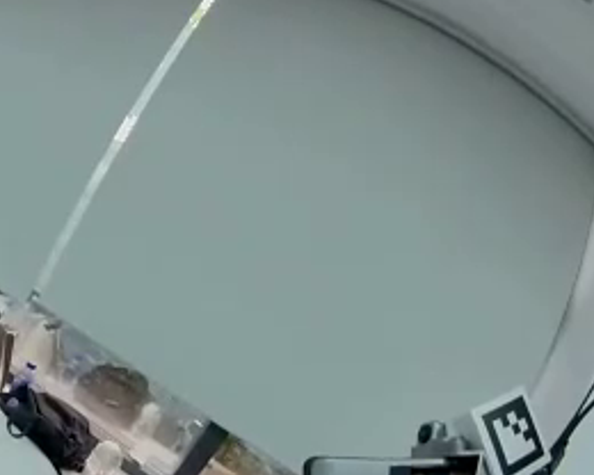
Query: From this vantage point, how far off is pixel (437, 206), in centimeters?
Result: 130.4 cm
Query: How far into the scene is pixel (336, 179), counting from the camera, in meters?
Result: 1.264 m
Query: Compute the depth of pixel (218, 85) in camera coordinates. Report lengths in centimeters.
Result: 130.0 cm
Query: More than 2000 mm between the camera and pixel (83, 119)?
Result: No
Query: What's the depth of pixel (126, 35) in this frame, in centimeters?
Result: 132.3 cm
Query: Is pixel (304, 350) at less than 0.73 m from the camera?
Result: No
